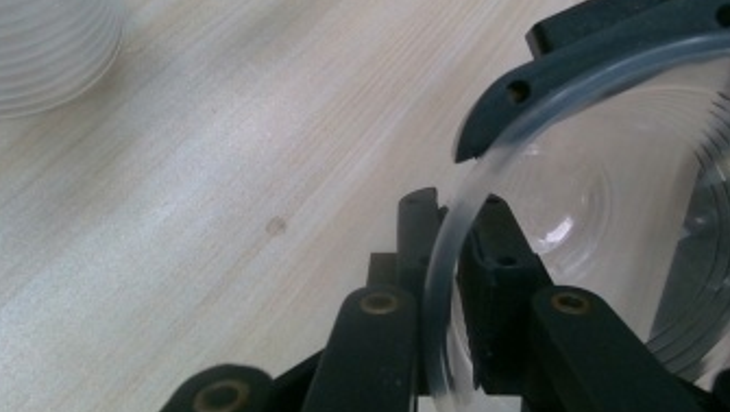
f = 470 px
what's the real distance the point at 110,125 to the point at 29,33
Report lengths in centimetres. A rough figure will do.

4 centimetres.

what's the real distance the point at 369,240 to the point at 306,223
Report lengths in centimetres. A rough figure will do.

2 centimetres.

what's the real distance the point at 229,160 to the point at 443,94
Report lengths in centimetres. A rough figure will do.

9 centimetres.

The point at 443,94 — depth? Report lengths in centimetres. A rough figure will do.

19 centimetres.

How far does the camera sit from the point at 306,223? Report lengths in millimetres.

160 millimetres.

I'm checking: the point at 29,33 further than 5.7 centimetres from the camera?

Yes.

